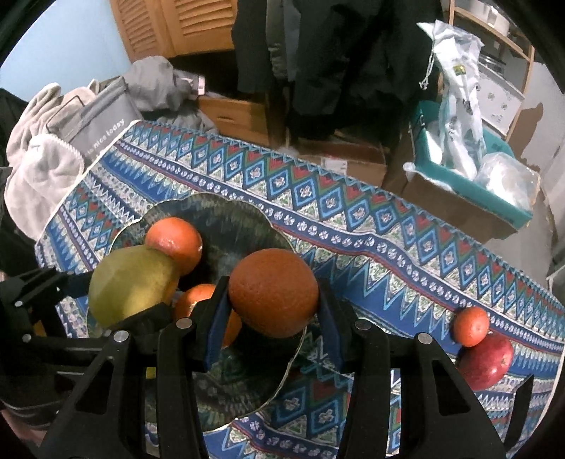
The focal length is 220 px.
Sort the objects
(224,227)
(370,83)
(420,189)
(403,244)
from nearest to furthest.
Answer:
(403,244) → (224,227) → (420,189) → (370,83)

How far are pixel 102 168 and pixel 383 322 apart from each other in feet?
1.773

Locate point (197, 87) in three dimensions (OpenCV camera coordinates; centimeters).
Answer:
(-30.6, -57.0, 71.0)

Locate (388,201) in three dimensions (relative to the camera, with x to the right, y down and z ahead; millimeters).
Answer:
(134, -31, 228)

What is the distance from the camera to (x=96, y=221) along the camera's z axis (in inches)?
11.60

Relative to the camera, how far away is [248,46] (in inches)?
15.54

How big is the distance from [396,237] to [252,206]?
15.0 centimetres

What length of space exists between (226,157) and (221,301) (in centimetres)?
25.5

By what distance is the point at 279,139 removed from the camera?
79.7 cm

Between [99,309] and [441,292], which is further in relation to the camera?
[441,292]

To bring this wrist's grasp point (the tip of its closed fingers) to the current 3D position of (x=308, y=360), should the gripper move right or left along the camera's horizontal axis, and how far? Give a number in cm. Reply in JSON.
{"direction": "right", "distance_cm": 2.8}

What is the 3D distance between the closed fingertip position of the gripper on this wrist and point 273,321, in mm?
38

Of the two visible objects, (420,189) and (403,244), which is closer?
(403,244)

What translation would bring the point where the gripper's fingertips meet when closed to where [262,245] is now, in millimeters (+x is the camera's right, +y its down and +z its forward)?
(-11, -20, 80)

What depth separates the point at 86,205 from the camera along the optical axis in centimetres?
30.6

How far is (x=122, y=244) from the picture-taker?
0.726ft

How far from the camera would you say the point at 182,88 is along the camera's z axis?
607 mm

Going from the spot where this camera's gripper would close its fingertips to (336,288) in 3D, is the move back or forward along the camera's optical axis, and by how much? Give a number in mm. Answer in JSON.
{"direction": "forward", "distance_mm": 62}

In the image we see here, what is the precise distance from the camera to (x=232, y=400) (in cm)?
15.7

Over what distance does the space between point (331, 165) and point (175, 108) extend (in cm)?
57.6

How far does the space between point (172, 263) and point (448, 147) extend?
52.9 centimetres

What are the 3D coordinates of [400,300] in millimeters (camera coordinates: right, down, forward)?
(127, 72, 182)

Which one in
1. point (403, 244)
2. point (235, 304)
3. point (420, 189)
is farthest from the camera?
point (420, 189)

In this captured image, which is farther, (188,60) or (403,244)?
(188,60)

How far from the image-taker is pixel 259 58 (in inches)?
16.12

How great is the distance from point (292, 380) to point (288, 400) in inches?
0.75

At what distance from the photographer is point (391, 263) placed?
18.9 cm
